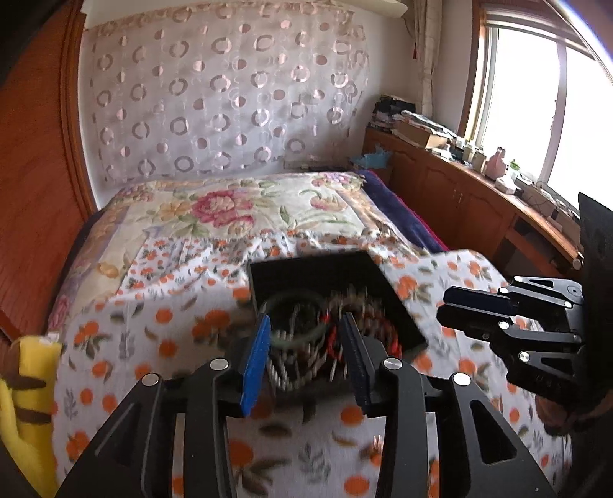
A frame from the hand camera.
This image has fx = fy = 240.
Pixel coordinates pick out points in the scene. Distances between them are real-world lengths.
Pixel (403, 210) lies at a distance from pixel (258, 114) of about 133.4 cm.
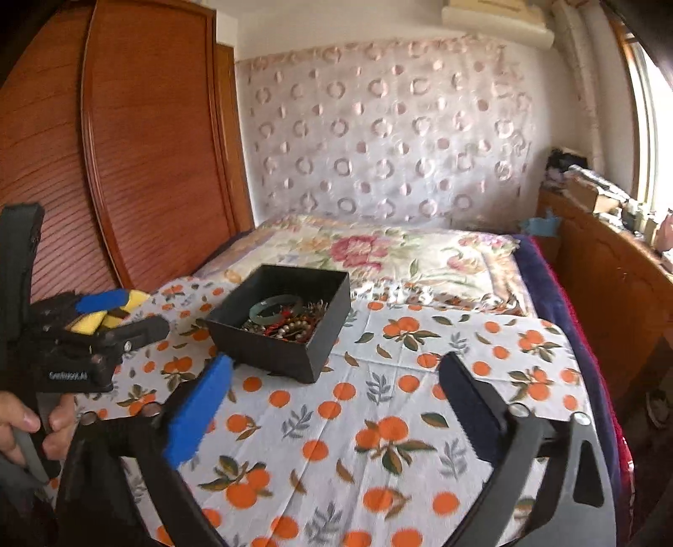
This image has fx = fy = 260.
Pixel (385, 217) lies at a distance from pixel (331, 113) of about 95.2 cm.
